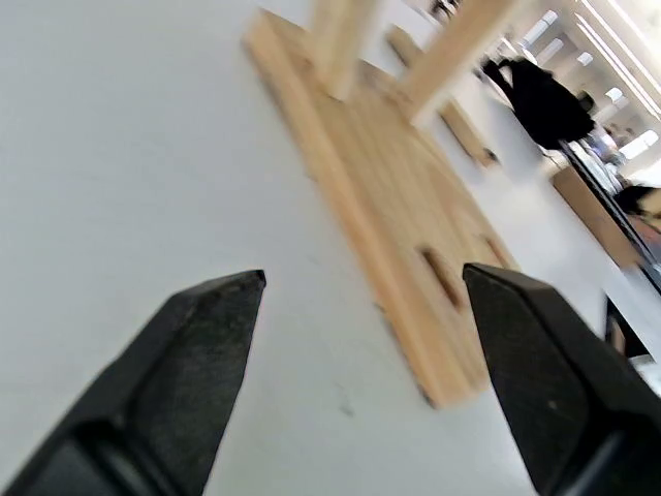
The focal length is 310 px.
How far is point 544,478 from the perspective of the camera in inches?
2.40

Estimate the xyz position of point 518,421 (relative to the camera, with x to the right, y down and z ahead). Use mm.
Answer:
(38, 35, 69)

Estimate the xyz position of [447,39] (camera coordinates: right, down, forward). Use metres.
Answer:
(0.089, -0.195, 0.273)

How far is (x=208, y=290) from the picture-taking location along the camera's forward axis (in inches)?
2.76

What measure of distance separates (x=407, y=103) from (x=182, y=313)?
12.37 inches

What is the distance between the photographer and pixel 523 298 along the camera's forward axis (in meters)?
0.067

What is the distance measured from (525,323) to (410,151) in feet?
0.800

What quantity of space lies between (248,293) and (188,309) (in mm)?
26

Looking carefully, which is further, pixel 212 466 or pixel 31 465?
pixel 212 466

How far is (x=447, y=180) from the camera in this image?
0.301m

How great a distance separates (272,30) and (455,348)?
247mm

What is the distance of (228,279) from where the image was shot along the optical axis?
3.19 inches

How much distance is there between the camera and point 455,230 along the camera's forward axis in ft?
0.825

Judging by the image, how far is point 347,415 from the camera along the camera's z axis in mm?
138

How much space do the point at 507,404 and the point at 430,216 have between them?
17.7cm

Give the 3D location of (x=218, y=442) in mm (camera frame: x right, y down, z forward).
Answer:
(-29, 41, 72)

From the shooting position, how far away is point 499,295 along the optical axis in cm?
7.6

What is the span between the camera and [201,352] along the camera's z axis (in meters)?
0.066

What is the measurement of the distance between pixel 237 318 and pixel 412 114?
29.4 centimetres
